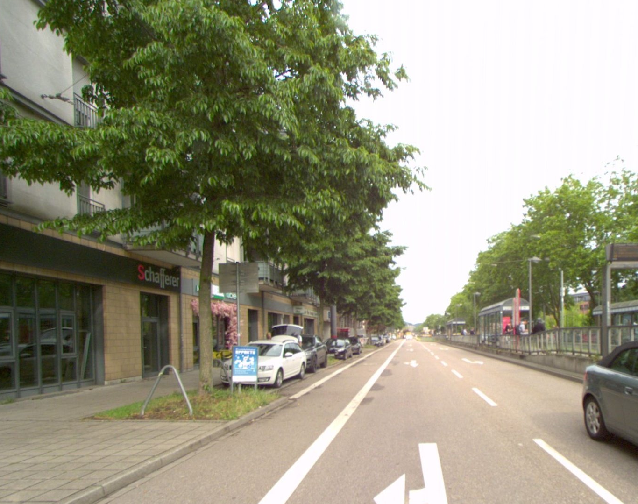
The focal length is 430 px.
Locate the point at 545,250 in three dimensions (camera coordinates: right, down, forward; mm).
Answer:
(23812, -528, 41904)

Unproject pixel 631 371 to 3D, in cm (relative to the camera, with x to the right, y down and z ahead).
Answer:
(398, 143, 458)

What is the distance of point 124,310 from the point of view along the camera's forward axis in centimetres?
1485

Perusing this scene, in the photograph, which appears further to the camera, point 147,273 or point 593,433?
point 147,273

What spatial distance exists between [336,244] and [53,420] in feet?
21.6

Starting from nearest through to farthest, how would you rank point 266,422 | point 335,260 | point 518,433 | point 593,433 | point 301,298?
point 593,433
point 518,433
point 266,422
point 335,260
point 301,298

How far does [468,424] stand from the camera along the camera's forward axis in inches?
273

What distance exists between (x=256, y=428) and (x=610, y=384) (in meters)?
6.31

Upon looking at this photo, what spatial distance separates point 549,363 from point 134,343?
1448 centimetres

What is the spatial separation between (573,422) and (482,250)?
57.5 metres

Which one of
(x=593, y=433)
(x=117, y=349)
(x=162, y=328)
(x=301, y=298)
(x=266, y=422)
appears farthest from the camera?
(x=301, y=298)

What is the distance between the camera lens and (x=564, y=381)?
11.4 m

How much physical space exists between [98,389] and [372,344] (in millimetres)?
41601

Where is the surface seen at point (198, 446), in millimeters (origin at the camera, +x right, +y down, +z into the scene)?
(-1786, 2922, 6460)

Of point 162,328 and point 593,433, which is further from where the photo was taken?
point 162,328

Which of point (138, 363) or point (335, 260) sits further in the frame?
point (335, 260)

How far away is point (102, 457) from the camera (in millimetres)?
6118

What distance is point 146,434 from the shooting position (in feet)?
24.3

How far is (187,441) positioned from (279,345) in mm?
8020

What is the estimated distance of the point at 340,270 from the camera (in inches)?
918

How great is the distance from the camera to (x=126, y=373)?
47.5 ft

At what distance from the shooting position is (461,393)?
35.1 ft

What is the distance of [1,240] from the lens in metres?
11.1
